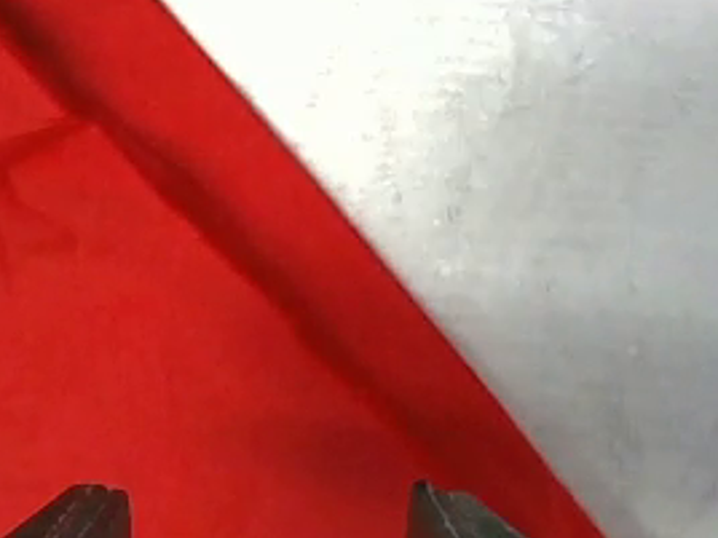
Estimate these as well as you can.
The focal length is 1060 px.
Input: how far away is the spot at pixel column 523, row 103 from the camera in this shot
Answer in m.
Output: 0.188
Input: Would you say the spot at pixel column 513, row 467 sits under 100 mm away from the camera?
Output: no
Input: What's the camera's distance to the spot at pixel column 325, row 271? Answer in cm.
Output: 19.6
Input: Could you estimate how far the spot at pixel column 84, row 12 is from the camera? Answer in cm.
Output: 19.4
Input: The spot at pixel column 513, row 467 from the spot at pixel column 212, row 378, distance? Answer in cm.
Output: 5.9
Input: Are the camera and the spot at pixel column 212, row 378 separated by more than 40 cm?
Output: no
